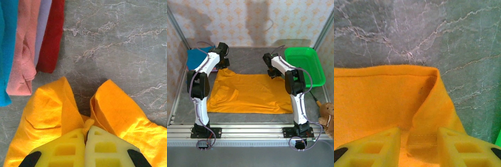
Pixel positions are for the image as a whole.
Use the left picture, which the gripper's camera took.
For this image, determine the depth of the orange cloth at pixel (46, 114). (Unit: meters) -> 0.142 meters
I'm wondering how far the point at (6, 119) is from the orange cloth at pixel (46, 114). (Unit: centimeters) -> 7.8 centimeters
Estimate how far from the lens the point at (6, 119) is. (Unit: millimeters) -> 183 millimeters
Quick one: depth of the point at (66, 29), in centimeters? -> 16.6 centimeters
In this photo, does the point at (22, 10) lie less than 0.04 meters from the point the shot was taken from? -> no
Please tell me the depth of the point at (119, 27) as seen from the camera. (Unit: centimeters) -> 16.6 centimeters
